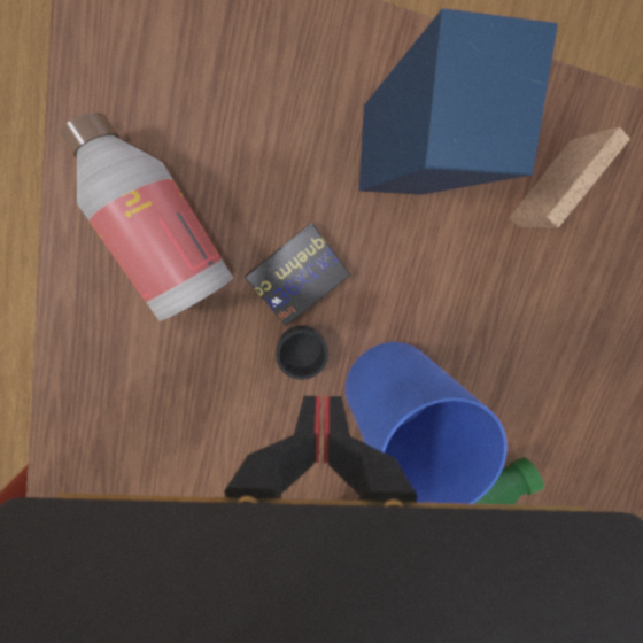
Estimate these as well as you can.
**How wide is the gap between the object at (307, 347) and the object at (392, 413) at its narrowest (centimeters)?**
2.7

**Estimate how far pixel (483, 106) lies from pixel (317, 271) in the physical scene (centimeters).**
16.1

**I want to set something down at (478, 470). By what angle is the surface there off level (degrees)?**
90

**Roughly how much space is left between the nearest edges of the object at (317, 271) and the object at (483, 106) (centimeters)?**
4.4

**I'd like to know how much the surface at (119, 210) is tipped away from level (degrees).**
4

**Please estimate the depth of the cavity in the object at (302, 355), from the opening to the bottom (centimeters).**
1.7

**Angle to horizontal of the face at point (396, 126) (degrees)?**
90

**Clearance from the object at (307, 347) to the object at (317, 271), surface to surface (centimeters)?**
0.4

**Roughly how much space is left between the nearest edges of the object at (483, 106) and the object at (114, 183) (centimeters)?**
11.4

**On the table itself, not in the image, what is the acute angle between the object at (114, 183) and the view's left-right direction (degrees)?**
62

